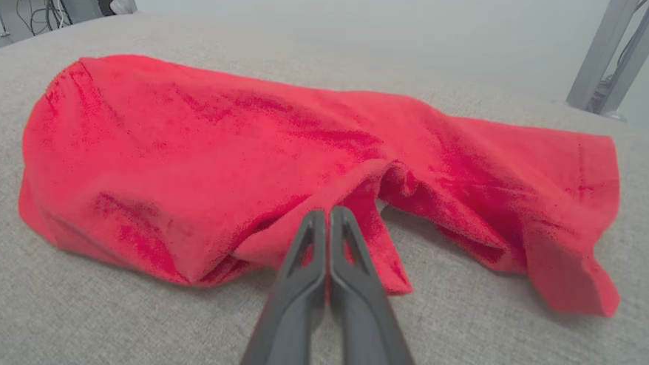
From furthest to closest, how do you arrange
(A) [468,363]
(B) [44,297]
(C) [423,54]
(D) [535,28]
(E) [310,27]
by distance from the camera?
(E) [310,27], (C) [423,54], (D) [535,28], (B) [44,297], (A) [468,363]

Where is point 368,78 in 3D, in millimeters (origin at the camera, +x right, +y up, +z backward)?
(39, 92, -326)

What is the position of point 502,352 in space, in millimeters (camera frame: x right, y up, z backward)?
(67, -65, -137)

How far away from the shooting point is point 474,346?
5.44 inches

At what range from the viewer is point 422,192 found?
16.2cm

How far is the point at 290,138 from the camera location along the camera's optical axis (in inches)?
6.67

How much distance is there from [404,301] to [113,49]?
0.400 metres

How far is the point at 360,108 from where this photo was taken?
18.1 centimetres

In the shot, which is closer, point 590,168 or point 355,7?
point 590,168

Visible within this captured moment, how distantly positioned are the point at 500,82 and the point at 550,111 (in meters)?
0.320

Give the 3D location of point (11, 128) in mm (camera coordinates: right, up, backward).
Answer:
(-234, 41, -266)

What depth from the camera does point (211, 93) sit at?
0.185 metres

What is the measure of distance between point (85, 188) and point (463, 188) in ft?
0.545

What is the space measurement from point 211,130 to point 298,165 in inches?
2.18

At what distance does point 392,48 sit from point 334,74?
1.130 feet

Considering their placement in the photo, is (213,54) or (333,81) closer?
(333,81)

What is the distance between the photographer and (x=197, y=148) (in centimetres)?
17.6

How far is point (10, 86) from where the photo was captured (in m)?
0.323

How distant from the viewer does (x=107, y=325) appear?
0.151 metres

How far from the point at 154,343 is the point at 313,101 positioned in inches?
4.97

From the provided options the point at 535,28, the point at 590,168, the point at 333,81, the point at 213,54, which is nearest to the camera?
the point at 590,168

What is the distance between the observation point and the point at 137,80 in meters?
0.203

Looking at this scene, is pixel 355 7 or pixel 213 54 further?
pixel 355 7
